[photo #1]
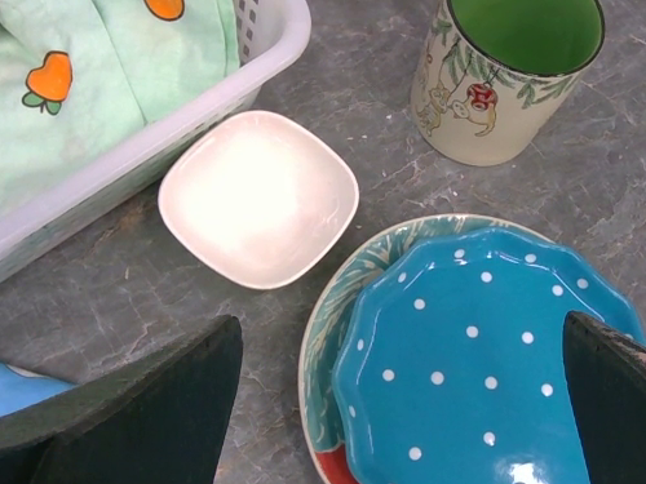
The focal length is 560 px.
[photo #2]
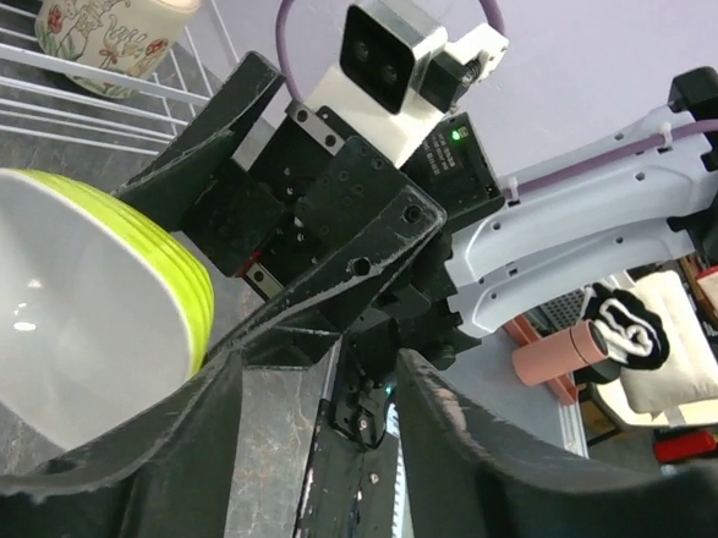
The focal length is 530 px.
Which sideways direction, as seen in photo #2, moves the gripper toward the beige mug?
left
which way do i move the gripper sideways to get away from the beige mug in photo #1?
left
